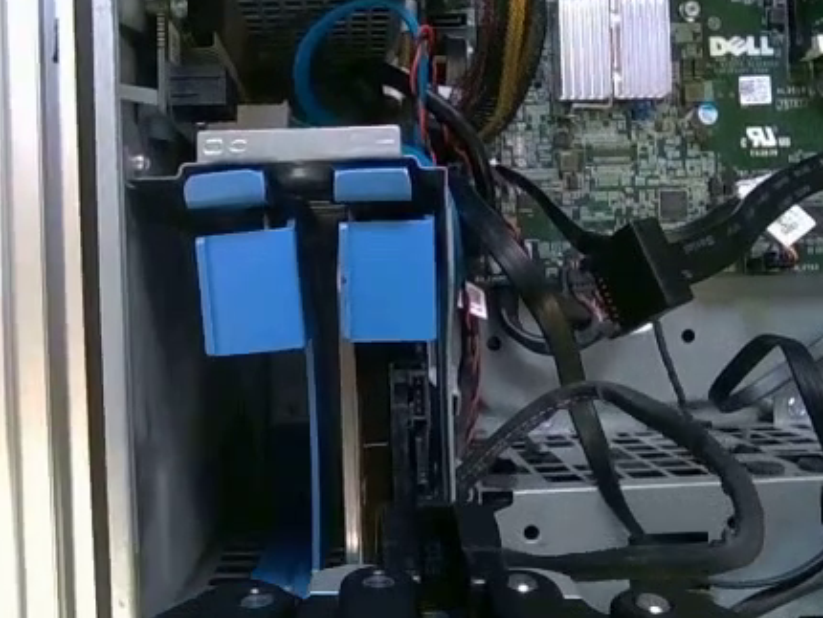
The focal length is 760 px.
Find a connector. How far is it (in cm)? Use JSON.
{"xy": [636, 264], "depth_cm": 27.2}
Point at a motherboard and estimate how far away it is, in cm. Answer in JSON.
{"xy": [760, 100], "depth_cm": 30.1}
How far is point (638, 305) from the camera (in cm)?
27.5
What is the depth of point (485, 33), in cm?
22.9
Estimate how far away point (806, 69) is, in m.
0.301
